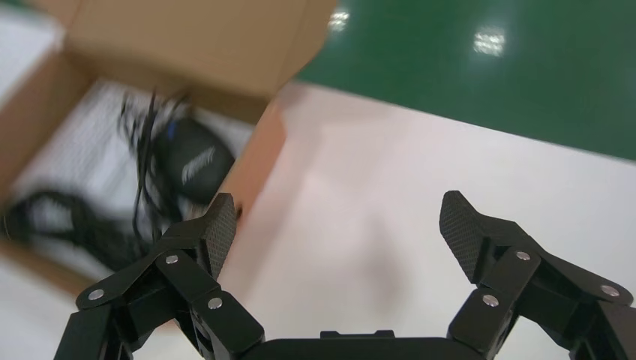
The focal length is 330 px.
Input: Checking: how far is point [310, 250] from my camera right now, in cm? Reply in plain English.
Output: Point [310, 250] sits 32.1 cm from the camera.
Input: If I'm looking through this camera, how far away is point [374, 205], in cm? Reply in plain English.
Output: In this image, the depth of point [374, 205] is roughly 32.4 cm.
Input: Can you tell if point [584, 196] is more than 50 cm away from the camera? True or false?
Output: false
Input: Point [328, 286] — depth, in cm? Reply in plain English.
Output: The camera is separated from point [328, 286] by 30.7 cm.
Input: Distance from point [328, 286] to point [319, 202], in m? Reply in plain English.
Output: The distance of point [319, 202] from point [328, 286] is about 0.084 m.
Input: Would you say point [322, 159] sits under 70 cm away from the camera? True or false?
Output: true
